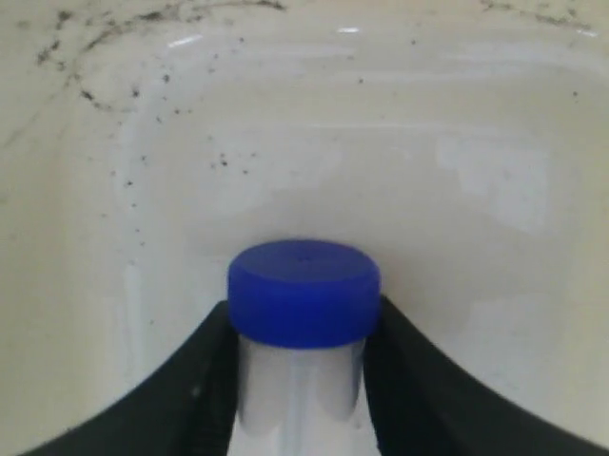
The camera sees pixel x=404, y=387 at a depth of 0.078 m.
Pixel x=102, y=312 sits 0.126 m from the camera.
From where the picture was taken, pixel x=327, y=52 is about 0.103 m away.
